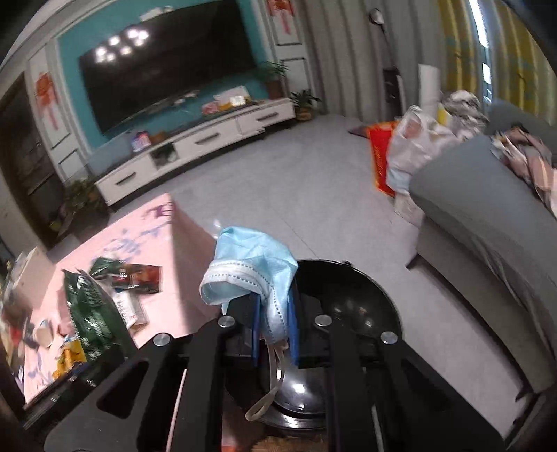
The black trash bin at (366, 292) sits 25.4 cm from the camera.
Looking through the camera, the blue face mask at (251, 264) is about 10.4 cm away.
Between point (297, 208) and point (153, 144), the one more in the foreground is point (297, 208).
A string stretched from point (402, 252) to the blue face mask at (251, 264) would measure 81.2 cm.
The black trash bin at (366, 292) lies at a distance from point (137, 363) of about 26.5 cm.
